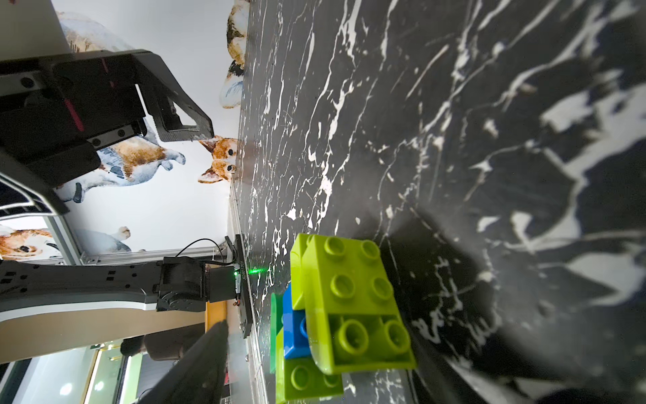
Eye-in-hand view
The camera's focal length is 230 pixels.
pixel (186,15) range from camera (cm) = 44.4
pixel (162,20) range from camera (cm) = 43.9
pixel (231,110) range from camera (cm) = 56.9
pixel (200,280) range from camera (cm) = 43.4
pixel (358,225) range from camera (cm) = 12.1
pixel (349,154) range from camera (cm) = 12.9
